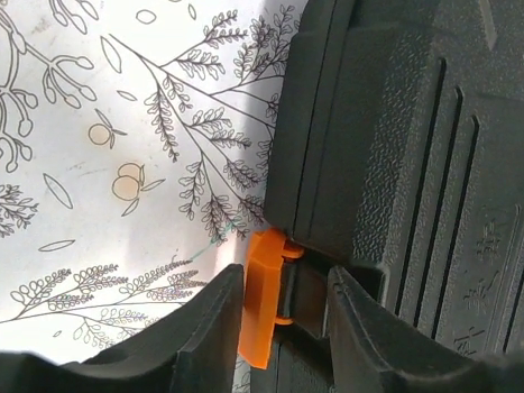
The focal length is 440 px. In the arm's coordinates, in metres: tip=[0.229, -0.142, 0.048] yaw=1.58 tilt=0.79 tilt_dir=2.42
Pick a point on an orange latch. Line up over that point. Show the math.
Orange latch: at (272, 249)
Spot straight below the gripper: (261, 259)
Gap right in the image ≈ 0.007 m
Gap up in the image ≈ 0.001 m
Image right, in the arm's axes = (cos(yaw), sin(yaw)) = (cos(1.58), sin(1.58)) = (-0.009, 1.000)
Image up, in the arm's axes = (-sin(yaw), cos(yaw)) = (-1.000, -0.009)
Move = gap right · image right + gap up · image up = 0.007 · (-0.009, 1.000) + 0.001 · (-1.000, -0.009) = (-0.001, 0.007) m
Goal = tip + move = (0.229, -0.142) + (-0.001, 0.007) = (0.228, -0.135) m
Length of the move = √((-0.001)² + 0.007²) = 0.007 m
Lined up before moving (within 0.02 m)? 0.007 < 0.02, so yes
